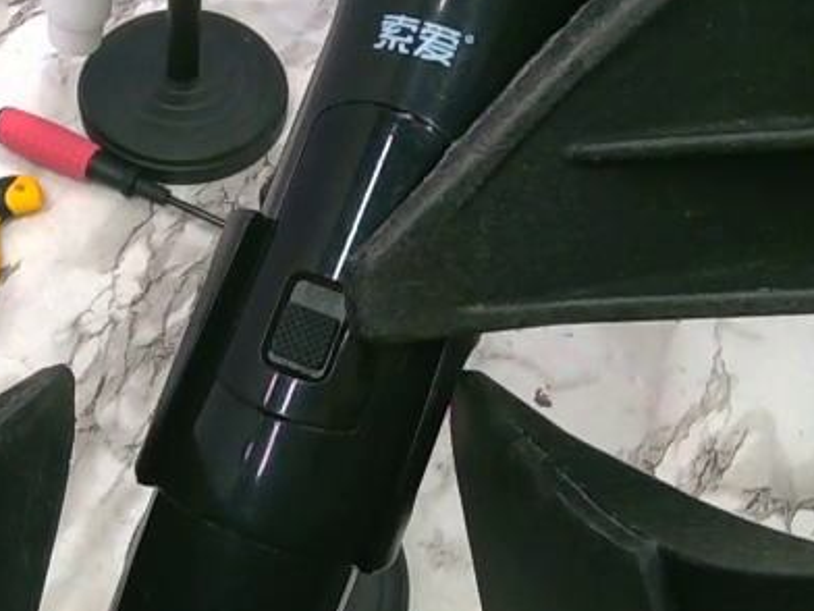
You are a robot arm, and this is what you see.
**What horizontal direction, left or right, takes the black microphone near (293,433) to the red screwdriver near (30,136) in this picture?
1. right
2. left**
2

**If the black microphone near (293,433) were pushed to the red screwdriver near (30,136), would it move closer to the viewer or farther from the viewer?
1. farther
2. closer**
1

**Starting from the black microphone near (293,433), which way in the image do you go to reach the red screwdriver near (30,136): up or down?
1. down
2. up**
2

